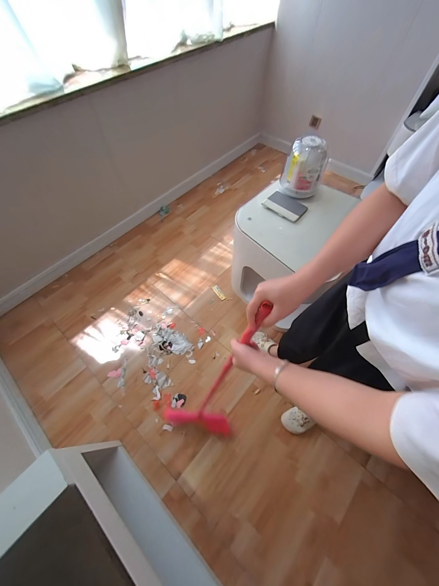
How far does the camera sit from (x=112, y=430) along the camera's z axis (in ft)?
3.473

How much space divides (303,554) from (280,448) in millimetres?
339

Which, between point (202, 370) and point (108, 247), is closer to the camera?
point (202, 370)

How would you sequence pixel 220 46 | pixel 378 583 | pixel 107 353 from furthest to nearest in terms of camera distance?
1. pixel 220 46
2. pixel 107 353
3. pixel 378 583

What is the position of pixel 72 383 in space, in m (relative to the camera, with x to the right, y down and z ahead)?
(-0.788, 0.487, 1.188)

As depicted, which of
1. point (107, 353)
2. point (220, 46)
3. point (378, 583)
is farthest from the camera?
point (220, 46)

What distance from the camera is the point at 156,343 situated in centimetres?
128.5

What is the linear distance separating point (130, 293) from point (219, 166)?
1.601m

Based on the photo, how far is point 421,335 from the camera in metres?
0.231

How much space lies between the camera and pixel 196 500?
0.939m

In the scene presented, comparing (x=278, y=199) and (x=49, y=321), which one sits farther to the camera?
(x=49, y=321)

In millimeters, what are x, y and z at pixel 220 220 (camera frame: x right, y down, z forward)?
(11, -616, 1883)

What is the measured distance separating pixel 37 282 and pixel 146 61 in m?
1.530

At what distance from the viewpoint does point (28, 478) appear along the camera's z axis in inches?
23.77

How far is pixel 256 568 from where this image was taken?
820 mm

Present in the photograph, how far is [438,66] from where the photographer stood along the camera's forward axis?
4.340 feet

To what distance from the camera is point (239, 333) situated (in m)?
1.337

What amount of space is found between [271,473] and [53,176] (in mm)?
2103

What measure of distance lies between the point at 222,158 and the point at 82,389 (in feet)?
7.192

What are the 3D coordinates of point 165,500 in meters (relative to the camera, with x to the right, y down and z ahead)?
(-0.230, 0.879, 0.936)

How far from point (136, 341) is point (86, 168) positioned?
123.9 centimetres

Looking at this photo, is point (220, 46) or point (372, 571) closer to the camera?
point (372, 571)

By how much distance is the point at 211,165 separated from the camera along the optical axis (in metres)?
2.055
